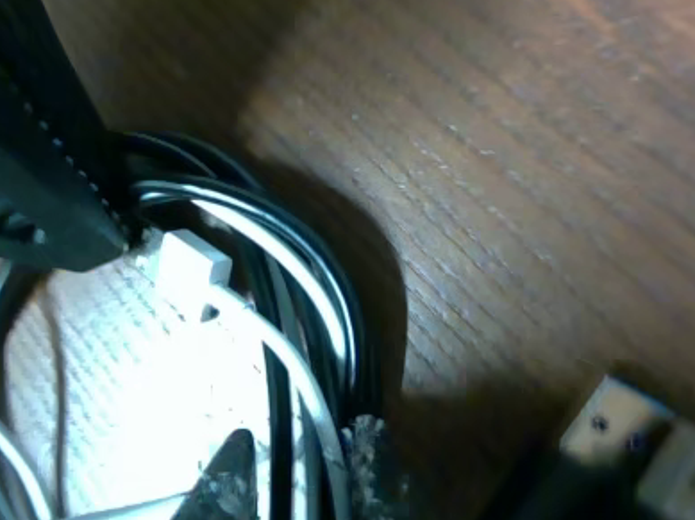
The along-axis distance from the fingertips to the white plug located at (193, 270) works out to 1 inch.
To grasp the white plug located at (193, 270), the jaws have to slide left.
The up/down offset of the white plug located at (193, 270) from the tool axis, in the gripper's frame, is 1 inch up.
